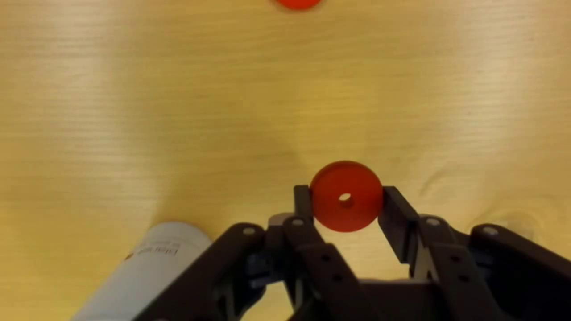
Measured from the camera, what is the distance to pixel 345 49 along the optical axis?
20.7 cm

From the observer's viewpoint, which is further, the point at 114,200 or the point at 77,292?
the point at 77,292

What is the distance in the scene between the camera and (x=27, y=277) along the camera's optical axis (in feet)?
0.936

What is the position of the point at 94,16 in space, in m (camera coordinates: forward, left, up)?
(0.199, 0.117, 0.089)

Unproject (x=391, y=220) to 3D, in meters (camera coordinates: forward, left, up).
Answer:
(0.151, -0.048, -0.027)

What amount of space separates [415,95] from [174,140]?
0.169 m

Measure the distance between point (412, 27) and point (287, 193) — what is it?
0.141m

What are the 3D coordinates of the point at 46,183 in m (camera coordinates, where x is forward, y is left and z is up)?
(0.247, 0.181, -0.016)

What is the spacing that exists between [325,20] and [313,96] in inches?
1.86

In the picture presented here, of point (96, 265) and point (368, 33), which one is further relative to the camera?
point (96, 265)

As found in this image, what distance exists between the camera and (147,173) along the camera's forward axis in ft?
0.798

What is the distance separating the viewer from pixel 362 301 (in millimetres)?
77

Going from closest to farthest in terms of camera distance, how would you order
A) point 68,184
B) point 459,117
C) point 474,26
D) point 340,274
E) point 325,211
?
point 340,274, point 325,211, point 474,26, point 459,117, point 68,184

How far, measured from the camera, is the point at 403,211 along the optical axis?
5.40 inches

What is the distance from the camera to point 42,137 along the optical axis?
9.12 inches

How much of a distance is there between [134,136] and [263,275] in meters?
0.162

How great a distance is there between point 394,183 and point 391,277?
0.309 feet

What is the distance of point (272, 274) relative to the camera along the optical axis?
0.119 m

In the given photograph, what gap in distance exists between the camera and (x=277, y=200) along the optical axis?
0.253m

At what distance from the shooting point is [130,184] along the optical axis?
24.7 cm

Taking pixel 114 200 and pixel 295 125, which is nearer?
pixel 295 125

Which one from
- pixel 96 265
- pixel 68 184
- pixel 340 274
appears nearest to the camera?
pixel 340 274

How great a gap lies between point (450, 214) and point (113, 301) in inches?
9.42
